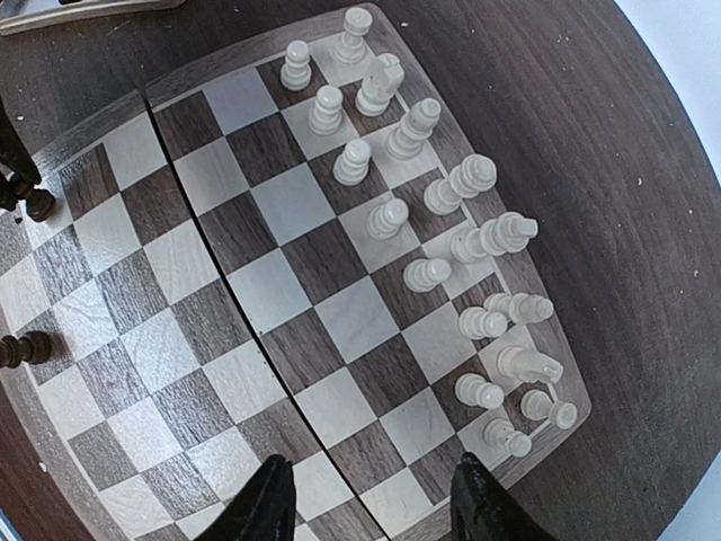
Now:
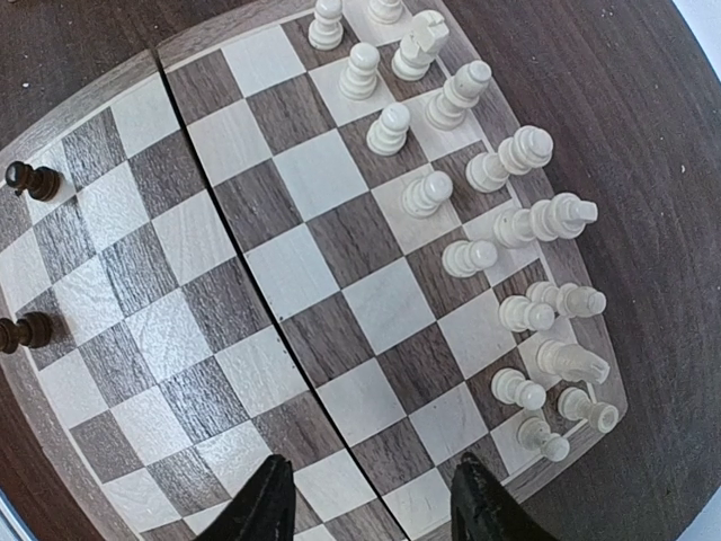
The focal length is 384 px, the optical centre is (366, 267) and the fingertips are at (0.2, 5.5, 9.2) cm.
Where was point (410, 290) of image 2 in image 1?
[375, 304]
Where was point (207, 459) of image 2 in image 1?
[197, 464]
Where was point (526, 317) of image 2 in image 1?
[481, 325]
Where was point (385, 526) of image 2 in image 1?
[364, 525]
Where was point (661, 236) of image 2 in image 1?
[619, 246]
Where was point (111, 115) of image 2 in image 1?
[104, 150]
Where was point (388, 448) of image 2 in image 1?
[361, 449]
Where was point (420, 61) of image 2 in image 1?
[380, 98]
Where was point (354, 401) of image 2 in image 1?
[328, 406]
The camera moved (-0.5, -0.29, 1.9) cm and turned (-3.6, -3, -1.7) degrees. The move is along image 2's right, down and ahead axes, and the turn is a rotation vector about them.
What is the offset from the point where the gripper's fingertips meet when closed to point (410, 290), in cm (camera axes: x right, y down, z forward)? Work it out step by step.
Same point in image 1: (375, 304)
Lens distortion: small
With the camera's turn undone = (375, 304) rotated by (3.6, 3, 1.7) degrees = (394, 280)
Disparity in x = 394 - 410 = -16 px
Pixels from centre = 394 - 366 = 28 px
Depth = (focal length * move right - pixels from centre * move ahead) / disparity = (384 * (-0.5) - 28 * 1.9) / (-16) = (-192 - 53.2) / (-16) = -245.2 / (-16) = 15.3 cm
Right of the camera = (x - centre x) * depth / focal length = (410 - 366) * 15.3 / 384 = 1.8 cm
Down from the camera = (y - centre y) * depth / focal length = (290 - 267) * 15.3 / 384 = 0.9 cm
Offset = (right, down, depth) - fingertips = (1.8, 0.9, 15.3) - (0.2, 5.5, 9.2) = (1.6, -4.6, 6.1) cm
Between the fingers? no
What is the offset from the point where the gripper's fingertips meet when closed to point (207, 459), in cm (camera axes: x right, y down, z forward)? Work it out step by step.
Same point in image 1: (197, 464)
Lens distortion: too large to triangulate
Depth ≈ 14.1 cm
Right of the camera ≈ -6.8 cm
Down from the camera ≈ 8.2 cm
Offset = (right, down, depth) - fingertips = (-6.8, 8.2, 14.1) - (0.2, 5.5, 9.2) = (-7.0, 2.7, 4.9) cm
Between the fingers? no
